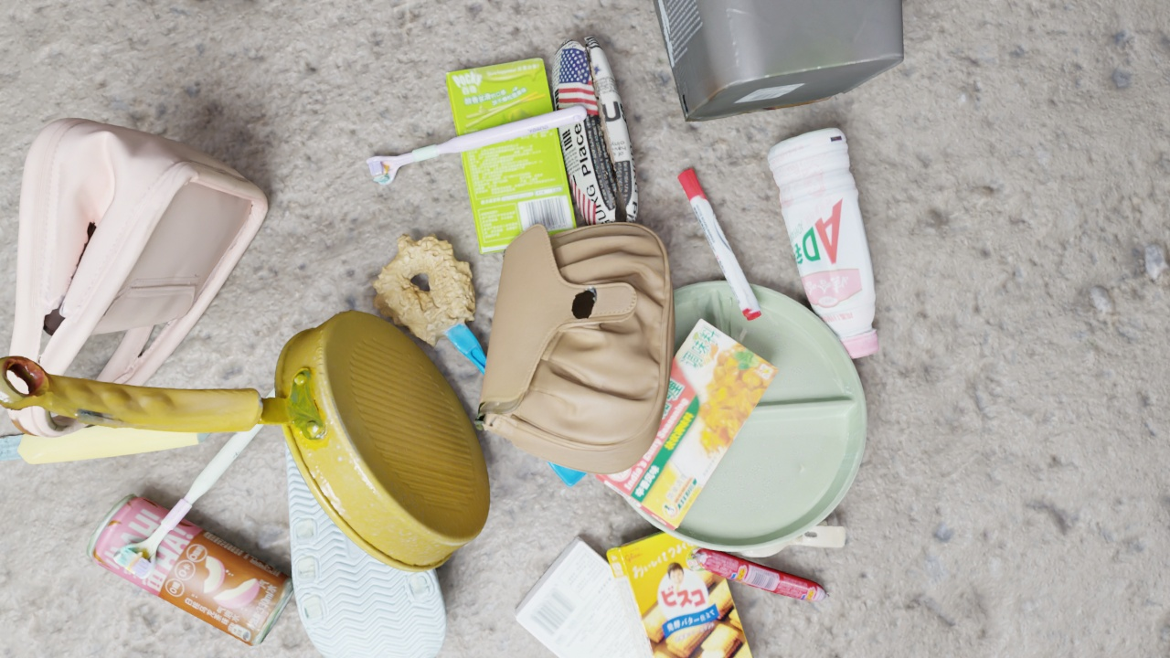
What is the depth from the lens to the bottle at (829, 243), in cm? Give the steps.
Edge pixels: (803, 133), (858, 357)
True span across the line of sight ≈ 20.2 cm
Span in the image = sqrt((858 - 803)^2 + (357 - 133)^2) = 231 px
Focal length ≈ 840 px
Distance = focal length * true span / span in the image = 840 * 20.2 / 231 = 73.5 cm
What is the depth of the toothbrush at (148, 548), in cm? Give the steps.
Edge pixels: (262, 426), (121, 567)
True span across the line of sight ≈ 15.4 cm
Span in the image = sqrt((262 - 121)^2 + (567 - 426)^2) = 199 px
Distance = focal length * true span / span in the image = 840 * 15.4 / 199 = 65.0 cm
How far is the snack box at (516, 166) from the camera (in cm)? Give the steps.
Edge pixels: (466, 69), (501, 251)
True span across the line of sight ≈ 16.0 cm
Span in the image = sqrt((501 - 466)^2 + (251 - 69)^2) = 185 px
Distance = focal length * true span / span in the image = 840 * 16.0 / 185 = 72.6 cm
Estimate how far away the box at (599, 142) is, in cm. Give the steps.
Edge pixels: (577, 41), (609, 222)
True span across the line of sight ≈ 15.6 cm
Span in the image = sqrt((609 - 577)^2 + (222 - 41)^2) = 184 px
Distance = focal length * true span / span in the image = 840 * 15.6 / 184 = 71.2 cm
